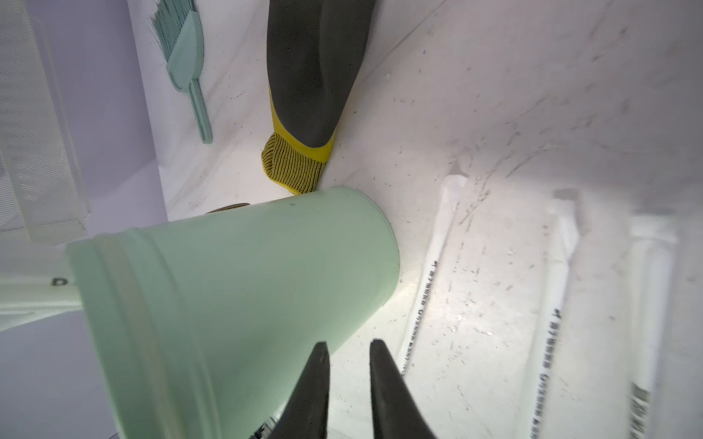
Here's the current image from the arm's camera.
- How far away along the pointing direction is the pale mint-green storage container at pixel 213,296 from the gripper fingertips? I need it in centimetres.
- 0.8 cm more.
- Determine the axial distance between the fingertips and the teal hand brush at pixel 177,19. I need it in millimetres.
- I'd say 329 mm.
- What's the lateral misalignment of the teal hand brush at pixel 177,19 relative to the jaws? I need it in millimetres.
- 225 mm left, roughly.
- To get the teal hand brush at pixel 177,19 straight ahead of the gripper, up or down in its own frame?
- In the tool frame, the vertical direction toward the teal hand brush at pixel 177,19 is up.
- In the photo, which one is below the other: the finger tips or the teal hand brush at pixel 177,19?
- In the photo, the finger tips are below the teal hand brush at pixel 177,19.
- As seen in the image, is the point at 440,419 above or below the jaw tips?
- In the image, the point at 440,419 is below the jaw tips.
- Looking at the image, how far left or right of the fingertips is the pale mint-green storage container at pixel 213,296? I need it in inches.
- Roughly 2.0 in left for the pale mint-green storage container at pixel 213,296.
